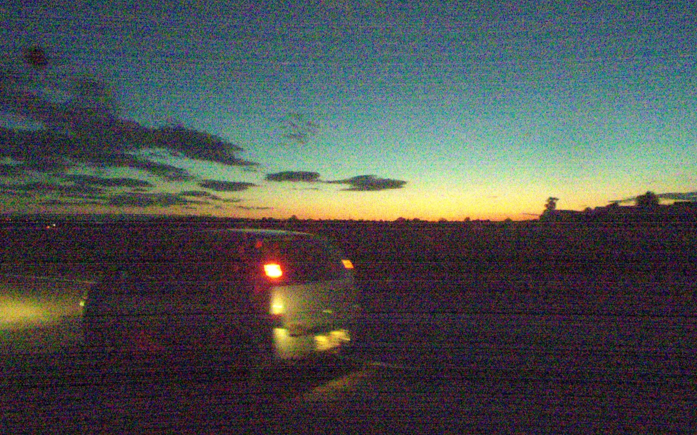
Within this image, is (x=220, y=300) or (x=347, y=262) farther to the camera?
(x=220, y=300)

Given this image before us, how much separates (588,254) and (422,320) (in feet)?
36.8

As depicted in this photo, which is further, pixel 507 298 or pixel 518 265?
pixel 518 265

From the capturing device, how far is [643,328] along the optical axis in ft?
24.2

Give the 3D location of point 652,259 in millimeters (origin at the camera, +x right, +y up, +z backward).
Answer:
(10184, -1350, -14327)

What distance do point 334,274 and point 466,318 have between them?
534cm

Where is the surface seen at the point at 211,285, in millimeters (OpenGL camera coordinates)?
(-1448, -693, -4801)

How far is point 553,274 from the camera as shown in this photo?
12.6 meters

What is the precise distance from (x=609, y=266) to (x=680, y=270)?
2.02 meters

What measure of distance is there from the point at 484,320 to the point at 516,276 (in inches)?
220

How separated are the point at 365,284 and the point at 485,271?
910cm

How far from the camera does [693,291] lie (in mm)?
10269

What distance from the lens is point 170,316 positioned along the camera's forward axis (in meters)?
5.02

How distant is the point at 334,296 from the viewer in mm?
3866

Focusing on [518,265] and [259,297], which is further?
[518,265]

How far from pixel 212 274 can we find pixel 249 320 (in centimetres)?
120

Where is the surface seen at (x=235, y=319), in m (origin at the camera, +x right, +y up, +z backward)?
(-1.12, -0.97, -4.44)

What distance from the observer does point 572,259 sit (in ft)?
52.1

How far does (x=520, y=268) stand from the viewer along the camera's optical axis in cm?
1474

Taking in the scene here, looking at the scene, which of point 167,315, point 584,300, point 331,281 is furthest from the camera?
point 584,300

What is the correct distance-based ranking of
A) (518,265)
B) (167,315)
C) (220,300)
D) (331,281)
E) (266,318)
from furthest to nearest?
(518,265) → (167,315) → (220,300) → (266,318) → (331,281)

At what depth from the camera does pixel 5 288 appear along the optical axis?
47.8 ft

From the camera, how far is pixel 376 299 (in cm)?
403
